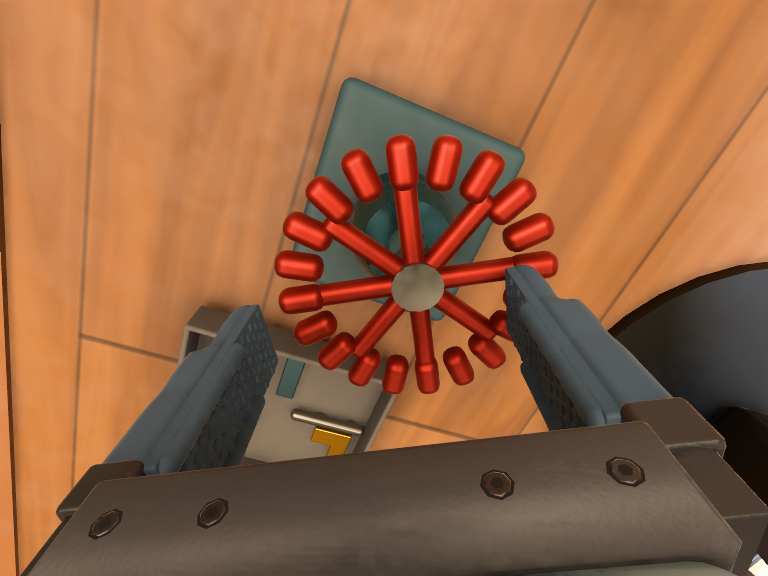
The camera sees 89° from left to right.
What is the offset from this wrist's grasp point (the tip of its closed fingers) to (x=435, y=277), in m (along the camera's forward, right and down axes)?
(-0.009, 0.019, -0.015)

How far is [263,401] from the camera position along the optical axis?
0.136 metres

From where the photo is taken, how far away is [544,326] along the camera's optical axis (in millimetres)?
106

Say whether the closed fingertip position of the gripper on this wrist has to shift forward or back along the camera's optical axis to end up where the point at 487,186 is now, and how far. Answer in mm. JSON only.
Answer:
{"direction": "back", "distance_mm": 23}

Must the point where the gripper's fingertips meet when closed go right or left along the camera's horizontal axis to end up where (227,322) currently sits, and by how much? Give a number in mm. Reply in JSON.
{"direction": "left", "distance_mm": 56}

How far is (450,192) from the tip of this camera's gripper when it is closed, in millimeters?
105

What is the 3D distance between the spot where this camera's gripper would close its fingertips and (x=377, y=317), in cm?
0.3

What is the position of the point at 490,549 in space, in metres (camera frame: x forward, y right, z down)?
(0.048, 0.013, 0.033)

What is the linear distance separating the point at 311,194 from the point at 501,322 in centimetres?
8.8

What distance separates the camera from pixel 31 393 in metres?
0.308

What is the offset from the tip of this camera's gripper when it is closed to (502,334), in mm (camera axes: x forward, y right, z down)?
(3, 48, 7)

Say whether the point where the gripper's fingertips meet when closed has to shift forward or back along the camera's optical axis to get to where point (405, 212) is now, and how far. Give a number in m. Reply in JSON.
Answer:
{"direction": "back", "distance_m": 0.018}

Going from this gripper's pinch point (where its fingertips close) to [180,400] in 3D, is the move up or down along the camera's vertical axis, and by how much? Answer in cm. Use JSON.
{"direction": "down", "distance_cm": 1.8}

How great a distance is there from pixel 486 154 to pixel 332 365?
0.099 m

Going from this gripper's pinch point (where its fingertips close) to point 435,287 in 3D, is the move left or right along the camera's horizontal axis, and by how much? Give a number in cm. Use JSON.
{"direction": "right", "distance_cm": 1.9}

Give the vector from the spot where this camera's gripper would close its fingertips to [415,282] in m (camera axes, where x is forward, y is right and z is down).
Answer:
(-0.008, 0.012, -0.013)

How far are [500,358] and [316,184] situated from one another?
0.331 ft

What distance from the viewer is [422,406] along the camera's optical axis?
1.069ft

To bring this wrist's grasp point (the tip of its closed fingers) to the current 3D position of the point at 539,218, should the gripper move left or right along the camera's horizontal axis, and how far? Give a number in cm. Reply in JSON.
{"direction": "right", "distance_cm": 5.5}

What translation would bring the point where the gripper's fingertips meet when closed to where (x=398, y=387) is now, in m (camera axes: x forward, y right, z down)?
(0.014, 0.006, 0.031)
